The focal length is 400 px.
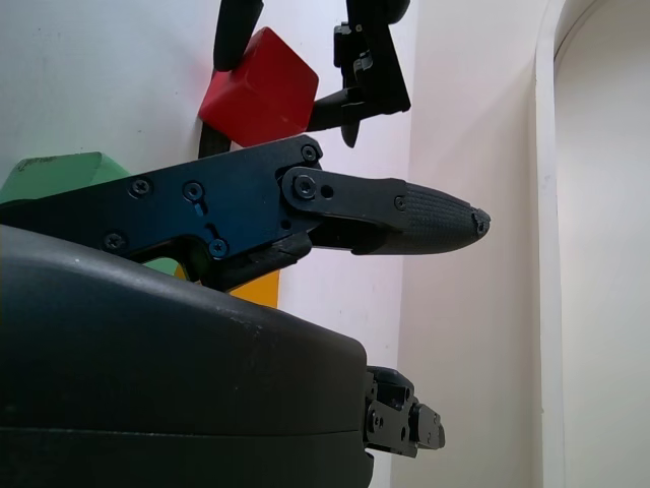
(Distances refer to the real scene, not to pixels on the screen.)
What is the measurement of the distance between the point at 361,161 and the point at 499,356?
0.470m

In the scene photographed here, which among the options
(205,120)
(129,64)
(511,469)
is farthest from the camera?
(511,469)

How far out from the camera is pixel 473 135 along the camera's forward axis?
0.833m

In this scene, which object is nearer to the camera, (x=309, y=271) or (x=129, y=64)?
(x=129, y=64)

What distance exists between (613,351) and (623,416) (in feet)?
0.361

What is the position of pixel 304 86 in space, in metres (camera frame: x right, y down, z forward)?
(-0.018, -0.099, 0.249)

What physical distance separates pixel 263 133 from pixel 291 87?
0.107 ft

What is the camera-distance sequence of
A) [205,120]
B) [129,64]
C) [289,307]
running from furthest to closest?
[289,307] > [205,120] > [129,64]

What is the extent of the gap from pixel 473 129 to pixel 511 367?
0.480 metres

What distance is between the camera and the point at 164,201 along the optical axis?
0.076 metres

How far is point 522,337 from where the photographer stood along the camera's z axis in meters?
0.738

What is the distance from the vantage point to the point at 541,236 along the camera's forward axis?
697 mm

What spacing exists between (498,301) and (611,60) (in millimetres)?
589

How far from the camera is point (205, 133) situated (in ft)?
0.813

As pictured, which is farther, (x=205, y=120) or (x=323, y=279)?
(x=323, y=279)

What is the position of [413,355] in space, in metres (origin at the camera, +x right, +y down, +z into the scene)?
(0.154, 0.211, 0.765)

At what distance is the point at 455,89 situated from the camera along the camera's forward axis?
0.855 metres

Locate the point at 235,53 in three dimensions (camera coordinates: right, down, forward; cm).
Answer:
(-5.6, -10.9, 22.5)

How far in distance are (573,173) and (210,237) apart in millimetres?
925

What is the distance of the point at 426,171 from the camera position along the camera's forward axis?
0.833 m

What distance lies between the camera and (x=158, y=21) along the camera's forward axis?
0.216 meters

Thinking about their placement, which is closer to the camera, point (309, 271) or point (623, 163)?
point (309, 271)

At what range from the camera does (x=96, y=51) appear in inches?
7.21
